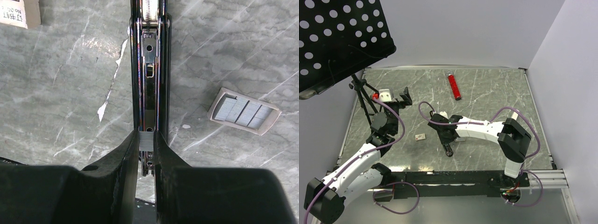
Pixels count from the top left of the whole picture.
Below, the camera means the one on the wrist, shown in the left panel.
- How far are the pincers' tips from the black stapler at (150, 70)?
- Approximately 2.0 in
